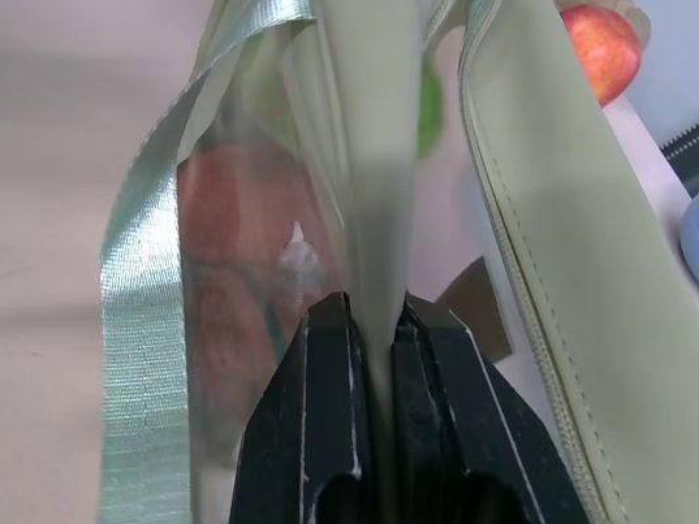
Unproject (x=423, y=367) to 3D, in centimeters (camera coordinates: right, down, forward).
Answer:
(1.0, 1.4, 7.0)

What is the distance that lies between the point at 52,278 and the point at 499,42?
6.84 inches

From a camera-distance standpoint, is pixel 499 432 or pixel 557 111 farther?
pixel 557 111

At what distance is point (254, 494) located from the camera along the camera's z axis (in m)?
0.057

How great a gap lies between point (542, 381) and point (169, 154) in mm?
98

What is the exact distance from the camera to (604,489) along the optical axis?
3.59 inches

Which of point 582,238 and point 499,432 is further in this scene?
point 582,238

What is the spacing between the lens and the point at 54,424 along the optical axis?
0.535ft

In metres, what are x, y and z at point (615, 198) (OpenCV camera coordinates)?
(0.056, -0.014, 0.112)

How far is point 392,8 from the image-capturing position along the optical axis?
3.63 inches

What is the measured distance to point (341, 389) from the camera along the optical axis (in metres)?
0.064

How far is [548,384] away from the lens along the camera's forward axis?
0.099 meters

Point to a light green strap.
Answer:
(142, 315)

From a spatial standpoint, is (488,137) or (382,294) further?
(488,137)

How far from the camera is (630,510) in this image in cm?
9.0

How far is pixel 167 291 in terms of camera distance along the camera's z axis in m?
0.120

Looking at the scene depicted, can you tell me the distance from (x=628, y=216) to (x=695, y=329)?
2.6cm

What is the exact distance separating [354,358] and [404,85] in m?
0.046
